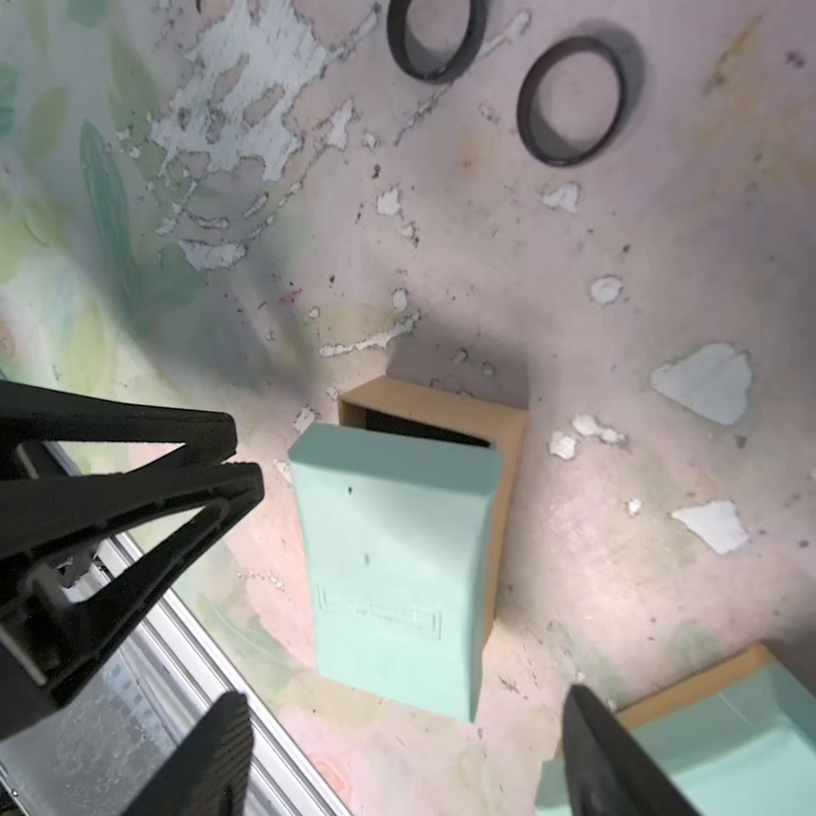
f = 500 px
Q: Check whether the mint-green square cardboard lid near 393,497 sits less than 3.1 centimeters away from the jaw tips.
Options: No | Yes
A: No
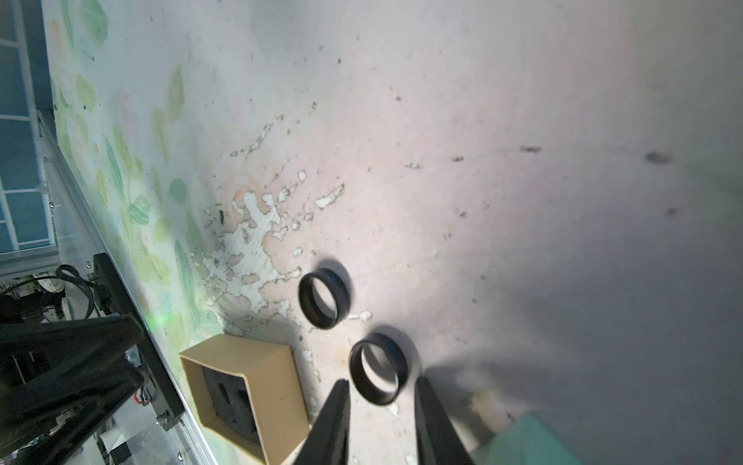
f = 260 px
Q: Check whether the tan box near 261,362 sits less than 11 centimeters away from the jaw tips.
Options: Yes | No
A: Yes
